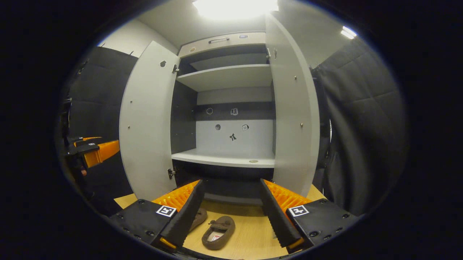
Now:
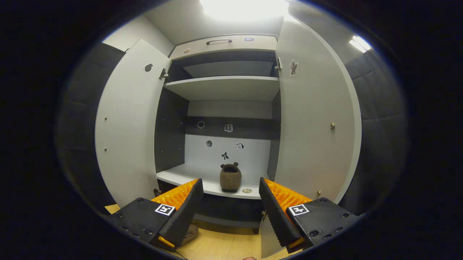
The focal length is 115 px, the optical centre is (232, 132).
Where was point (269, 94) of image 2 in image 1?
[266, 80]
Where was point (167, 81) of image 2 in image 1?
[179, 75]
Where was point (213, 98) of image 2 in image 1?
[218, 87]
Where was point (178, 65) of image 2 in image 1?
[186, 62]
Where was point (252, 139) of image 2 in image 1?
[256, 120]
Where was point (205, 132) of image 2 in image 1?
[214, 117]
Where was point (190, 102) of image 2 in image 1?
[198, 92]
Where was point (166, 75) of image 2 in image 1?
[177, 69]
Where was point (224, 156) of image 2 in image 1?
[232, 137]
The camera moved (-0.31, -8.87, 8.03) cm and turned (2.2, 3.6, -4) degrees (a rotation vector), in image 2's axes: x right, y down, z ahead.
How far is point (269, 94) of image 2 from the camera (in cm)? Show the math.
In image 1: (266, 80)
Lens distortion: too large to triangulate
Estimated depth: about 48.3 cm
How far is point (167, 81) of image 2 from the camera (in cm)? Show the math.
In image 1: (179, 75)
Lens distortion: too large to triangulate
Estimated depth: about 41.8 cm
